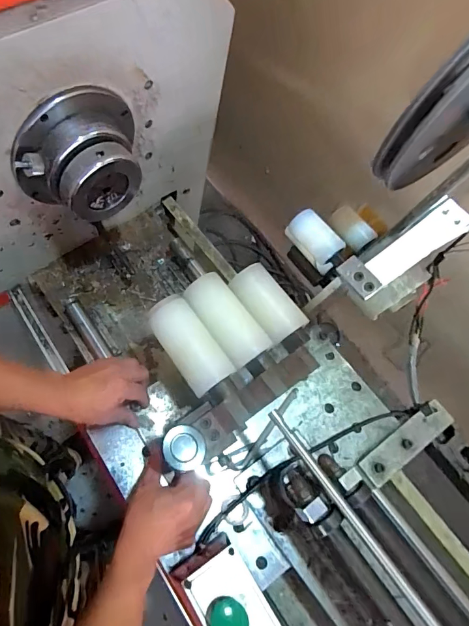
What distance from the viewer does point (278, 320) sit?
51.9cm

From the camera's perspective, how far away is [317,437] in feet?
2.04

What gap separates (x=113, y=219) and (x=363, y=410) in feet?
1.81

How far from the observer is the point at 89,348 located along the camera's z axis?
66.1 cm

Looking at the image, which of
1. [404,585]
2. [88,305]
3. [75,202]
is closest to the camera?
[404,585]

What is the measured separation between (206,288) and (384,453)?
1.173 ft

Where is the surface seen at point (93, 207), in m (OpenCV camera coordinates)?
(-0.205, -0.153, 0.528)

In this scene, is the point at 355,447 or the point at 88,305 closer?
the point at 355,447

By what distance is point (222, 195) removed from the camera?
151.9 centimetres

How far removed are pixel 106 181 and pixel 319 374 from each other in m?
0.43

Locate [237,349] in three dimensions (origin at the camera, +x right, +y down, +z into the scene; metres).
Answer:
(-0.005, 0.043, 0.509)

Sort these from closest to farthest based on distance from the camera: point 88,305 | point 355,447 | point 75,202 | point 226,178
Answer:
point 75,202 → point 355,447 → point 88,305 → point 226,178

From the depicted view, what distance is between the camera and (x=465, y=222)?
1.449 feet

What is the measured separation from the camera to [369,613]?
1.790 feet

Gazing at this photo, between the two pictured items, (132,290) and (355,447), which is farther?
(132,290)

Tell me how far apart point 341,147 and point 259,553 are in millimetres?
1150

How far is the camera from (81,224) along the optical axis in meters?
0.68

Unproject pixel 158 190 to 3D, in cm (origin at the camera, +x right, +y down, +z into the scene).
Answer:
(-16.1, -24.7, 76.3)

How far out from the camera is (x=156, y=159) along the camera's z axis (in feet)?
2.24

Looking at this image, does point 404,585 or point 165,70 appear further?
point 165,70

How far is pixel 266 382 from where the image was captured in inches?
19.88

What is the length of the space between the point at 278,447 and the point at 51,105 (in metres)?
0.55

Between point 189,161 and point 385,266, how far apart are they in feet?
1.44
